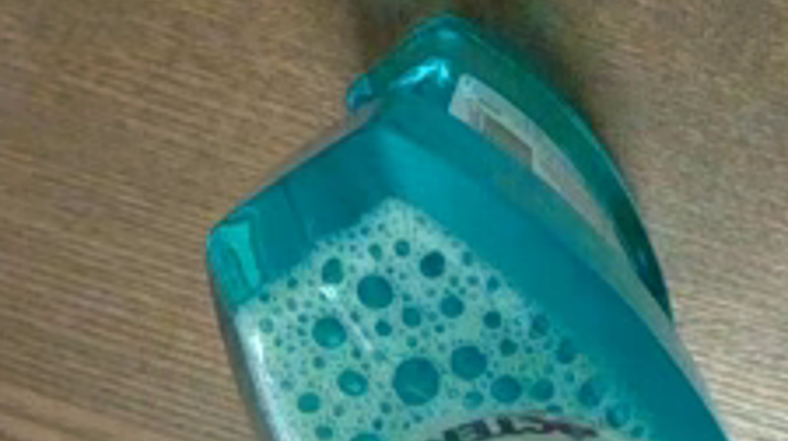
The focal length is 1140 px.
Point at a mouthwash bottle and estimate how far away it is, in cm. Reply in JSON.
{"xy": [467, 376], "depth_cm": 9.8}
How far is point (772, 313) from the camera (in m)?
0.238
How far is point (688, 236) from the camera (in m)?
0.235
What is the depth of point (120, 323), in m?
0.240
